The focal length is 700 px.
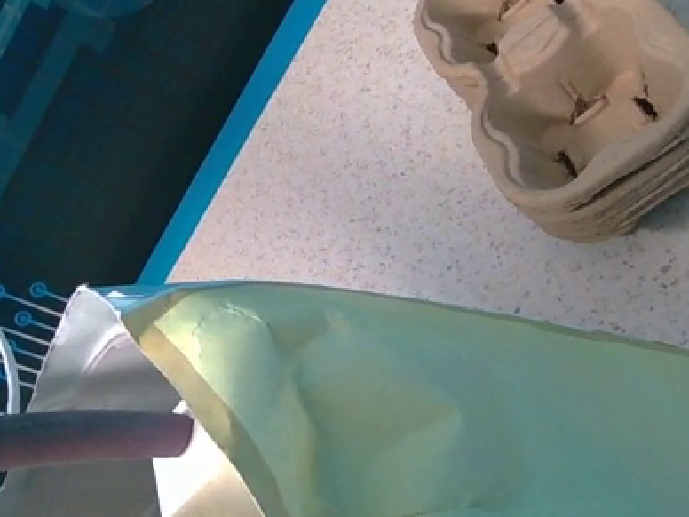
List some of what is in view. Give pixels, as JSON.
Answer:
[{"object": "paper bag", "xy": [524, 430]}]

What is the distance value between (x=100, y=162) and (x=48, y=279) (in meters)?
0.140

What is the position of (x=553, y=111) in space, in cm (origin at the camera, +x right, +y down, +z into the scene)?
(11.4, -8.0, 39.7)

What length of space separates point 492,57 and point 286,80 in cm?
31.5

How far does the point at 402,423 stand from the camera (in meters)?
0.110

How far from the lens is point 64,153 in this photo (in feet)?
2.310

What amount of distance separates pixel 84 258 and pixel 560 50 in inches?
21.97

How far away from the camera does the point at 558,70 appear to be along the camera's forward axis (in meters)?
0.383

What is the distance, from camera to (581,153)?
0.386 m

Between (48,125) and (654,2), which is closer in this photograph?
(654,2)

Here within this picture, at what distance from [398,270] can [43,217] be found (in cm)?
41.4

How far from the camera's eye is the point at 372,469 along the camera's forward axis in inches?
4.09

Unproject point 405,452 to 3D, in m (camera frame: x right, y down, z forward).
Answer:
(0.010, 0.030, 0.108)

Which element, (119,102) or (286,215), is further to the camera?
(119,102)

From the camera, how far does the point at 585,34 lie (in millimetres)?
377

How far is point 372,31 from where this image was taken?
25.42 inches

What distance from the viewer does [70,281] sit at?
75.2 centimetres

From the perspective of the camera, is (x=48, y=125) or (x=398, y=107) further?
(x=48, y=125)
